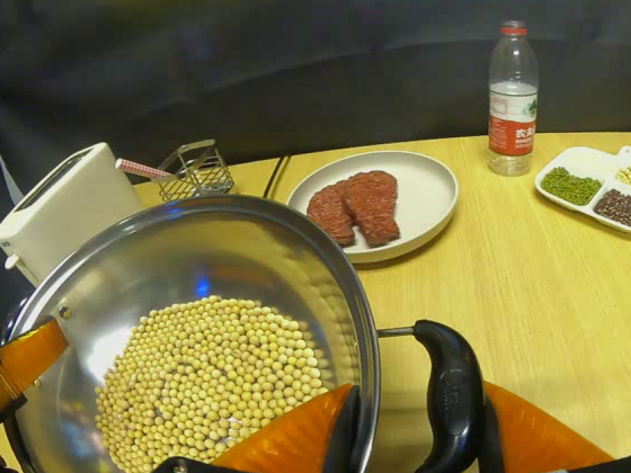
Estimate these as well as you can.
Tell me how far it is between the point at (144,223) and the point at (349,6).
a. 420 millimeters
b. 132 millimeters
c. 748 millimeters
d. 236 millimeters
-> a
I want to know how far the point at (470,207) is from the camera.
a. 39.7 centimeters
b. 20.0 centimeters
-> a
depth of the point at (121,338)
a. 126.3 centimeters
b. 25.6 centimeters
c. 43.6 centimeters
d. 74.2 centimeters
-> b
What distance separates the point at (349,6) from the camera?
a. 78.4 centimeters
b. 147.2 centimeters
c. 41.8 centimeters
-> c
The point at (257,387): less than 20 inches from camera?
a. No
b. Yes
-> b
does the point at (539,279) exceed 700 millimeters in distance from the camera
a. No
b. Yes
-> a
